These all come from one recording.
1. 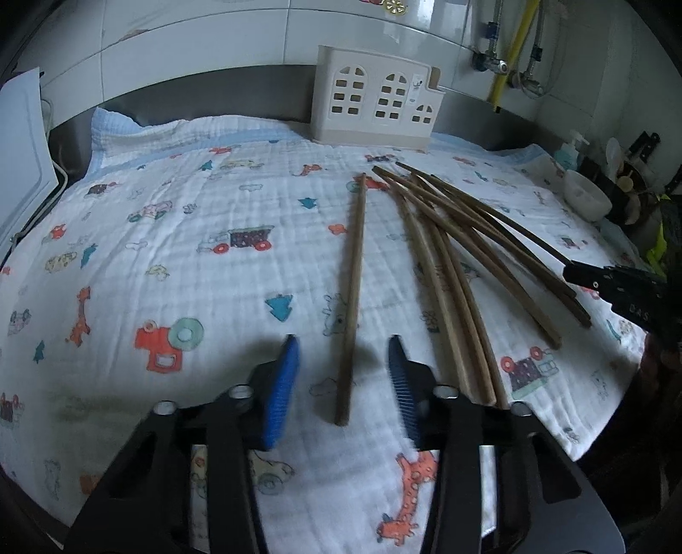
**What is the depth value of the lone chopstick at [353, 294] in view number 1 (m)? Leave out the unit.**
0.15

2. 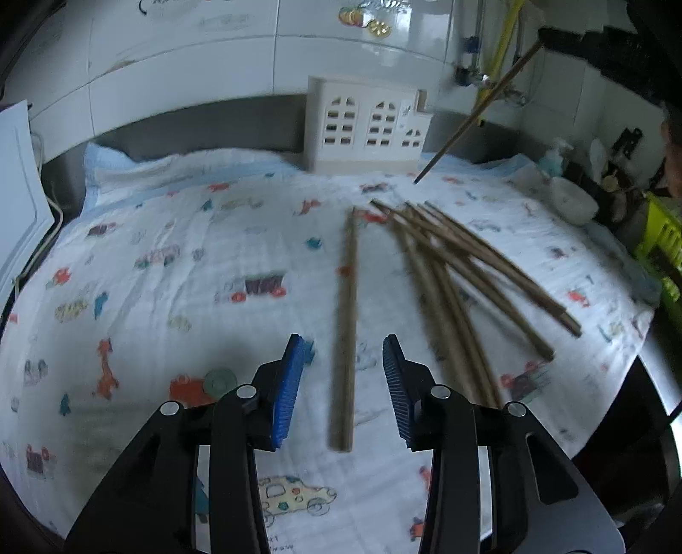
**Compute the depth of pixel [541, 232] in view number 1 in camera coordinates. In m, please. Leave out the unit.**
0.26

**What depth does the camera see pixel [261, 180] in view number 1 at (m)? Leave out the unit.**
0.24

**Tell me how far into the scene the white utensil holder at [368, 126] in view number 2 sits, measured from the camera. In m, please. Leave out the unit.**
0.32

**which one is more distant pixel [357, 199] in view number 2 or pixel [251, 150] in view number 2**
pixel [251, 150] in view number 2

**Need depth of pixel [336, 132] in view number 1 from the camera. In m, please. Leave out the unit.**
0.32

